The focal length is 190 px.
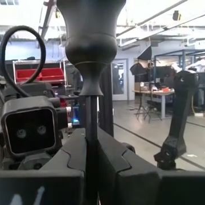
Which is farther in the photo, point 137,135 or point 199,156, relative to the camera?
point 137,135

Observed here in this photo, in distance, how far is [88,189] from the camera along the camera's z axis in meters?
0.083

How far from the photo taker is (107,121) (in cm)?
58.7

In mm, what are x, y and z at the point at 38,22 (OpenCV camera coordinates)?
(-1540, -1929, 4246)

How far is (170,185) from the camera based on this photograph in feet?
0.123

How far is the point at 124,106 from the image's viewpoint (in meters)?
5.262

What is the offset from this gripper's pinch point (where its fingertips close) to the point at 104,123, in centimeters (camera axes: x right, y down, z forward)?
(1.3, 4.5, 47.5)

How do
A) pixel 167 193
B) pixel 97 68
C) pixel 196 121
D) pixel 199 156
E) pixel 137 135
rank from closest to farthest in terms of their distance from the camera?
pixel 167 193 → pixel 97 68 → pixel 199 156 → pixel 137 135 → pixel 196 121

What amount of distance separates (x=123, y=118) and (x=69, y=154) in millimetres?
5112

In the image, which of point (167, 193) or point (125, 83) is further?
point (125, 83)

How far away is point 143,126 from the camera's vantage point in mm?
4541

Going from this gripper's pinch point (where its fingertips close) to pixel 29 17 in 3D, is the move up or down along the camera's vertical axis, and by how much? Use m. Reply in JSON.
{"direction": "up", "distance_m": 2.009}

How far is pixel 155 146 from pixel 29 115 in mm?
3433

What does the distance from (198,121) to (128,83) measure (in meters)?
1.887

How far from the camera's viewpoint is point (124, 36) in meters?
5.244

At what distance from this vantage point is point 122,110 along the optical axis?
17.033ft

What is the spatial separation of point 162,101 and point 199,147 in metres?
2.035

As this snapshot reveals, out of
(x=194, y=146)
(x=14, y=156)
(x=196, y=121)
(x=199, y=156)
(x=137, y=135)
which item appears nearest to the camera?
(x=14, y=156)

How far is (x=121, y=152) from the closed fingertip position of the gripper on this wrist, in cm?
3.8

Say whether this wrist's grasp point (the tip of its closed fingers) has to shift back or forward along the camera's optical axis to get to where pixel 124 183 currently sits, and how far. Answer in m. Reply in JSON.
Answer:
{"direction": "back", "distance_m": 0.051}

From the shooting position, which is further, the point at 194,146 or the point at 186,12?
the point at 186,12

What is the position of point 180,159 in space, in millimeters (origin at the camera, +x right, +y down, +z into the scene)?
(1096, 824, 2836)

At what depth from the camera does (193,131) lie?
407.9 centimetres

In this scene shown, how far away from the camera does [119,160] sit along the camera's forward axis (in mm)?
68

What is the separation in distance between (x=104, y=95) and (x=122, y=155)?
50.8 cm

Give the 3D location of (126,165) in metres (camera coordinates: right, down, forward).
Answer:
(0.008, 0.022, 0.065)

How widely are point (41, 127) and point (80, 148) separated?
0.344 feet
